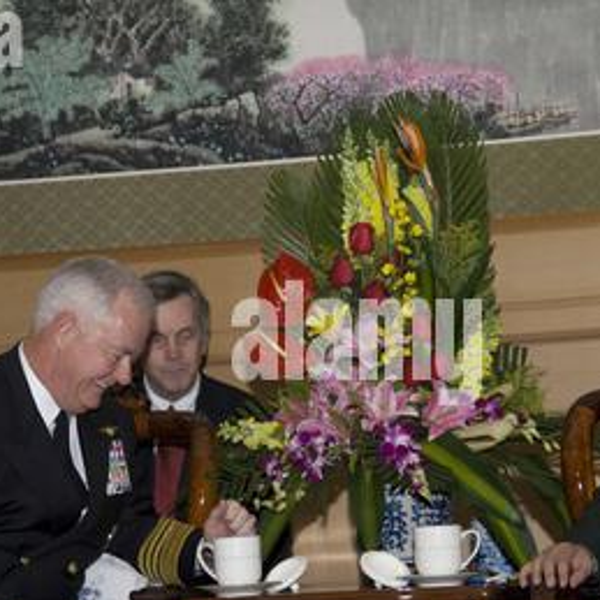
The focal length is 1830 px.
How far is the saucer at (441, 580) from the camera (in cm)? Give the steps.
Edges: (409, 581), (474, 577)
Physical span: about 14.5 cm
Apparent span = sqrt((474 - 409)^2 + (581 - 577)^2) = 65 px
Depth = focal length * physical span / apparent span = 1830 * 14.5 / 65 = 408.2 cm
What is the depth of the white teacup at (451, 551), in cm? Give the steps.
Edges: (413, 548), (480, 548)
Physical span: about 15.0 cm
Apparent span = 480 - 413 = 67 px
Depth = focal length * physical span / apparent span = 1830 * 15.0 / 67 = 409.7 cm
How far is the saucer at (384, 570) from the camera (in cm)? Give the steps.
Edges: (360, 569), (410, 569)
Physical span: about 11.2 cm
Apparent span = 410 - 360 = 50 px
Depth = focal length * physical span / apparent span = 1830 * 11.2 / 50 = 409.9 cm
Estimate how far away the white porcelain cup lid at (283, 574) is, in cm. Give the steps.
Edges: (268, 591), (306, 557)
Physical span: about 11.7 cm
Apparent span = sqrt((306 - 268)^2 + (591 - 557)^2) = 51 px
Depth = focal length * physical span / apparent span = 1830 * 11.7 / 51 = 419.8 cm
